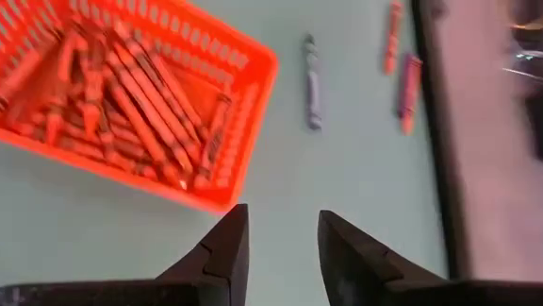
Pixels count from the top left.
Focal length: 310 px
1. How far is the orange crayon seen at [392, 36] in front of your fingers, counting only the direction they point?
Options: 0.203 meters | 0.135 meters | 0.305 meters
0.305 meters
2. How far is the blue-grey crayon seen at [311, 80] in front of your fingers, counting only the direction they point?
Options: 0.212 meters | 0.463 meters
0.212 meters
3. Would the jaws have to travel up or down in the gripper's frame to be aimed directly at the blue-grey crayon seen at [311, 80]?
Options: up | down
up
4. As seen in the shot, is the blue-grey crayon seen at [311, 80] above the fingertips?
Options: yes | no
yes
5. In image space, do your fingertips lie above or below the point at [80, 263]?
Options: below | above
above
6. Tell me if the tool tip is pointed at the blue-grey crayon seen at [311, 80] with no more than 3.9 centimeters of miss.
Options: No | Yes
No
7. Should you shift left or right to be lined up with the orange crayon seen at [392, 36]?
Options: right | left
right
